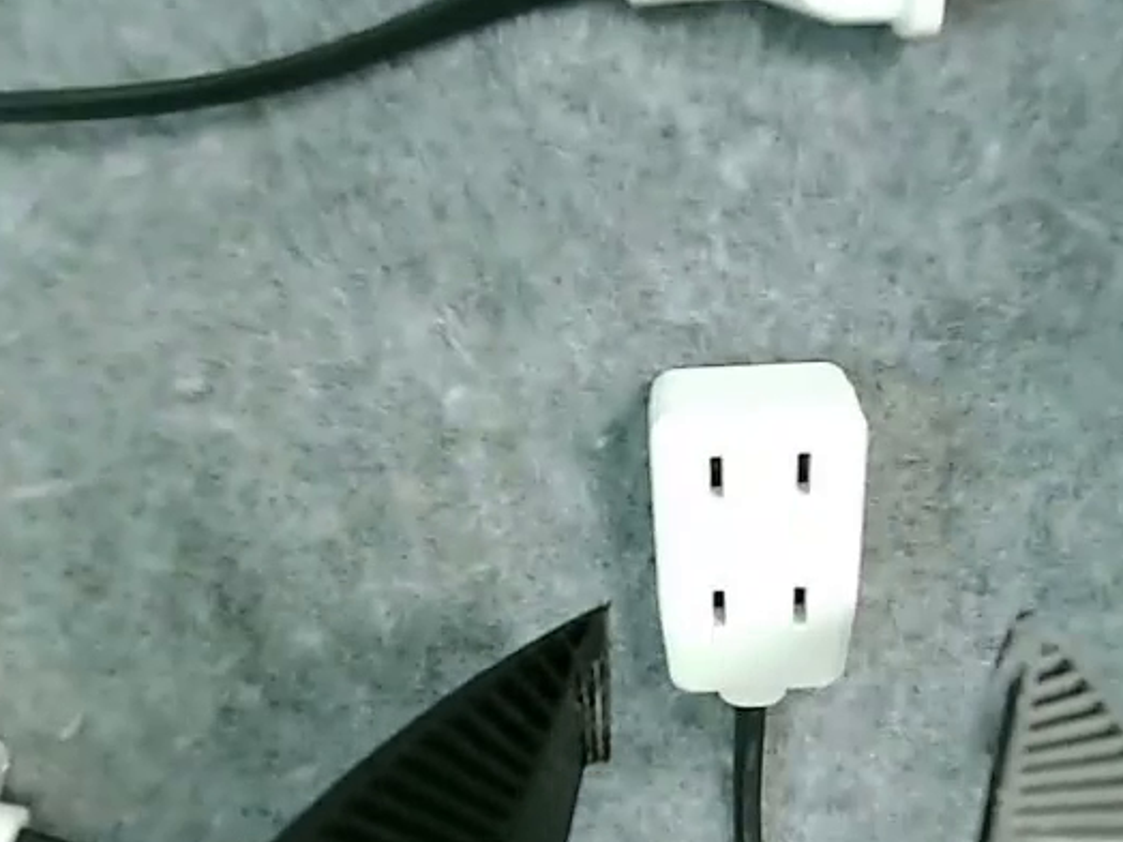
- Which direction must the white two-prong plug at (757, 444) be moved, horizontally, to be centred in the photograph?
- left
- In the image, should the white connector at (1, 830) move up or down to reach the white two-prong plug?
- up
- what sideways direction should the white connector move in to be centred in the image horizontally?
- right
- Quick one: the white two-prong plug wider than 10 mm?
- yes
